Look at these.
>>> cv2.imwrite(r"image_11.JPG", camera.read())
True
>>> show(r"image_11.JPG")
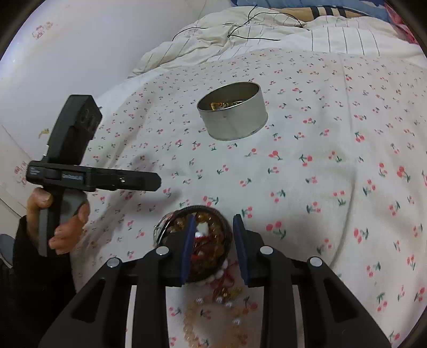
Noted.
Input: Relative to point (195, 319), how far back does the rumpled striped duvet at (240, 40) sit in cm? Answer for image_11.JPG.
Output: about 40.8 centimeters
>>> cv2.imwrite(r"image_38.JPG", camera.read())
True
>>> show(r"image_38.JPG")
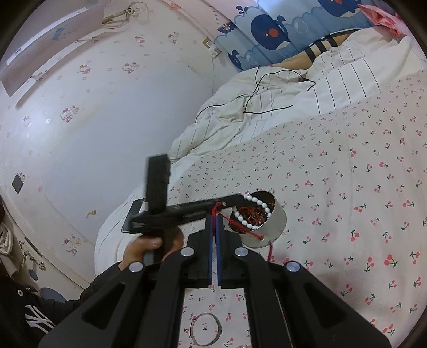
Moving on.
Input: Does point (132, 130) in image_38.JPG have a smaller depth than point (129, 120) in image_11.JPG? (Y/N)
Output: N
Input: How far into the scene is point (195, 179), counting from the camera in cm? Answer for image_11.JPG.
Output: about 20.3 centimeters
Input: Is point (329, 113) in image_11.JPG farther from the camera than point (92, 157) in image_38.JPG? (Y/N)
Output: N
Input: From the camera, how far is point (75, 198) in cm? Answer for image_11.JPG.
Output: about 13.6 centimeters
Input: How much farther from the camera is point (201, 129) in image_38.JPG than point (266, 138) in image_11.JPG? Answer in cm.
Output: 59.5 centimeters
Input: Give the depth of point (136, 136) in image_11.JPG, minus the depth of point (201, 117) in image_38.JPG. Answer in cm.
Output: -45.2 centimeters
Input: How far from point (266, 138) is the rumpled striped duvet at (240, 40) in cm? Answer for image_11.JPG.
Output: about 63.5 centimeters
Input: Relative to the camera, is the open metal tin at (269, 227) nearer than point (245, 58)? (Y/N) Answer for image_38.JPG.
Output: Y
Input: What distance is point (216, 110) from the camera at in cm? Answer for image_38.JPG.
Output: about 83.0 centimeters
